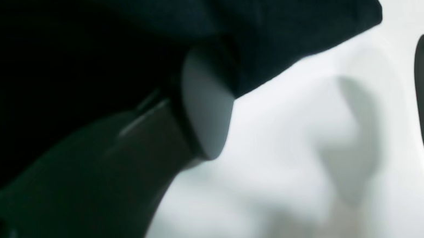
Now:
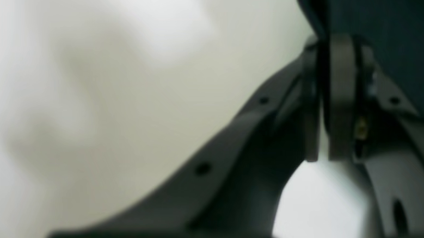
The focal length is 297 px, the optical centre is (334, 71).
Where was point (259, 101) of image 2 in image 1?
on the gripper
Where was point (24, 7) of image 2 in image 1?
out of view
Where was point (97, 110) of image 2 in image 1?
out of view
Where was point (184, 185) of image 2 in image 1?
on the gripper
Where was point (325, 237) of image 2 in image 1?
out of view
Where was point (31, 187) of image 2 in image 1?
out of view
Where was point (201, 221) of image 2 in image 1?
on the gripper
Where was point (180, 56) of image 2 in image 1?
out of view
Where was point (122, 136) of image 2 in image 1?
out of view
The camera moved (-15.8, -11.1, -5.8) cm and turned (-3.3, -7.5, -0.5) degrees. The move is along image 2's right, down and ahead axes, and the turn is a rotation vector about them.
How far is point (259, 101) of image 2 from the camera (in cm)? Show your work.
Match in image 1: it moves with the camera, so can't triangulate
Estimated depth ≈ 8.8 cm
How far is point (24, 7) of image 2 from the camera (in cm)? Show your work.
Match in image 1: out of view, so can't triangulate
Estimated depth ≈ 19.1 cm
